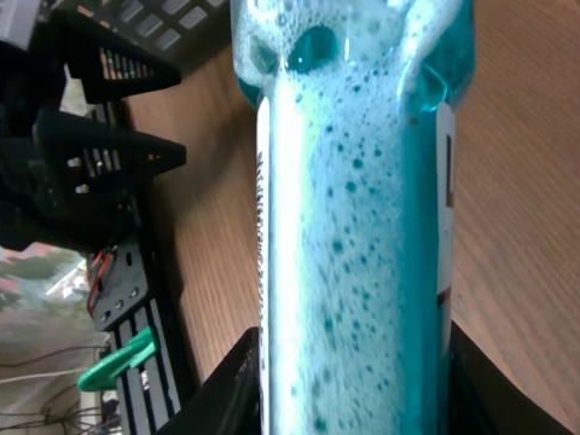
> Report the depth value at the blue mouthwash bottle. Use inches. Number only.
2.6
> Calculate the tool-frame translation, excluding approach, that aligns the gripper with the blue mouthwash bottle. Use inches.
right by 0.1 / up by 2.6
